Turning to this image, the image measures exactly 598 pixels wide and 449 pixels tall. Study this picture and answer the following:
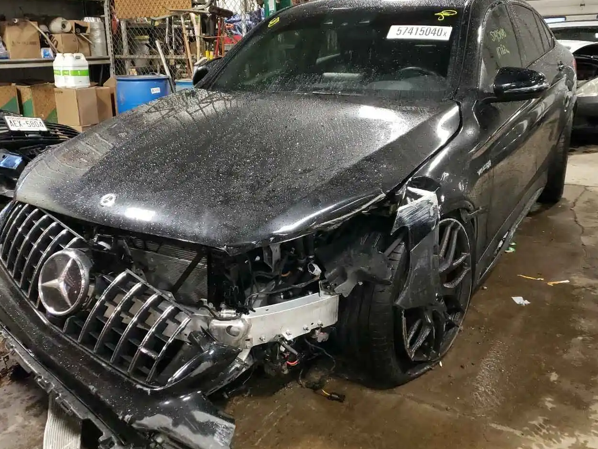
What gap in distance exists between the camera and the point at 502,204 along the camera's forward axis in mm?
2738

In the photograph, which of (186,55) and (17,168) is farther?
(186,55)

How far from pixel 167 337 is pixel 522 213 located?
239 centimetres

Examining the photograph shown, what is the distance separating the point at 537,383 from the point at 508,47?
5.60 ft

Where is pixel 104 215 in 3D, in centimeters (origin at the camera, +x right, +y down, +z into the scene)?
(-62, -3, 175)

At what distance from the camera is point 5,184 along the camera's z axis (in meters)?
4.32

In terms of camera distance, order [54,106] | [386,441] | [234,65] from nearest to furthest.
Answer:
1. [386,441]
2. [234,65]
3. [54,106]

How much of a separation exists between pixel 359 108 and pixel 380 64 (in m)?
0.41

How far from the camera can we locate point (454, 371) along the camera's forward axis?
2.36 m

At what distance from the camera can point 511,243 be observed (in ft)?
12.1

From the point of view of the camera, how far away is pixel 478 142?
2.28 metres

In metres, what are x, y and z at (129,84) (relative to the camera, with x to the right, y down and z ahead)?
(-1.66, -1.37, 5.35)

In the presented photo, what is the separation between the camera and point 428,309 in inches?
84.0

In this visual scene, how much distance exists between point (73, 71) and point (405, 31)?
465cm

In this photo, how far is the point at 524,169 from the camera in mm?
3011

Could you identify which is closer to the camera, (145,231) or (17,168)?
(145,231)

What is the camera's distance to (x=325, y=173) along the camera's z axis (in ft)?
5.85

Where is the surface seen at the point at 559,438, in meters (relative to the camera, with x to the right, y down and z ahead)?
(0.93, 0.76, 1.97)

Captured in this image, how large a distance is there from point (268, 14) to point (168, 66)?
1.42 m

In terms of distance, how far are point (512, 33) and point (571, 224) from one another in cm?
175

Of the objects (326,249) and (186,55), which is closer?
(326,249)

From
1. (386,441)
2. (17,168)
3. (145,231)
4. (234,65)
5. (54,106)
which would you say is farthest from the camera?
(54,106)

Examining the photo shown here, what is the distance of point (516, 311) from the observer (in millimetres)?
2881
